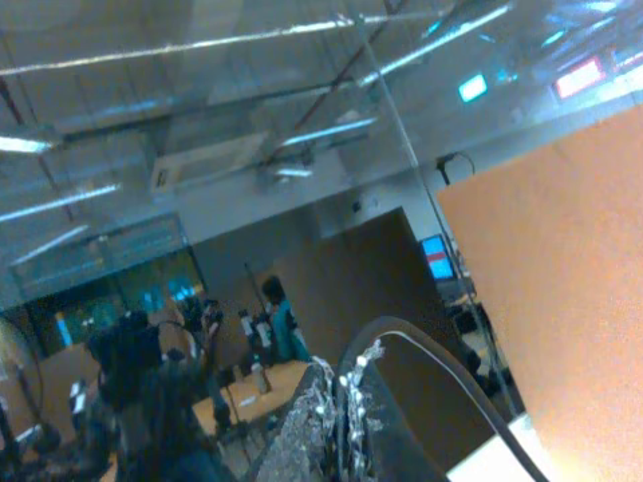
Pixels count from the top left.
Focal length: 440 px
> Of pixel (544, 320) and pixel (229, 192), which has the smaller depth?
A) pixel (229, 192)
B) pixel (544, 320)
B
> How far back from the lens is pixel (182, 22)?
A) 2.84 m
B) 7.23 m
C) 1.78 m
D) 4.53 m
C
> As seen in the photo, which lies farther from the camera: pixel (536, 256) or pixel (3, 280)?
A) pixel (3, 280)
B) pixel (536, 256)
A
